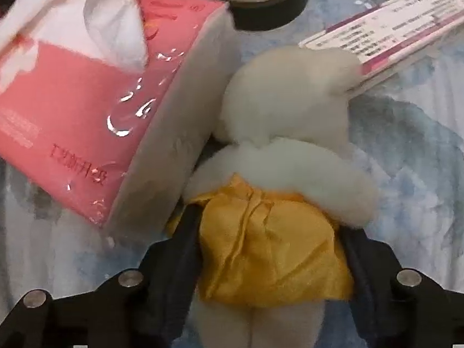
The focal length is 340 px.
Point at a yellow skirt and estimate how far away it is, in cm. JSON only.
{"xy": [272, 251], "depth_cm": 8.8}
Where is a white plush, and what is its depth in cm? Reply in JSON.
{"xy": [284, 125], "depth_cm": 10.9}
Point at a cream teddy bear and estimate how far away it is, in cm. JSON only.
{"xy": [278, 191], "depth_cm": 10.1}
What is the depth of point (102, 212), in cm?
8.2
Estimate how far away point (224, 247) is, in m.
0.091
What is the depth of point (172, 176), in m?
0.108
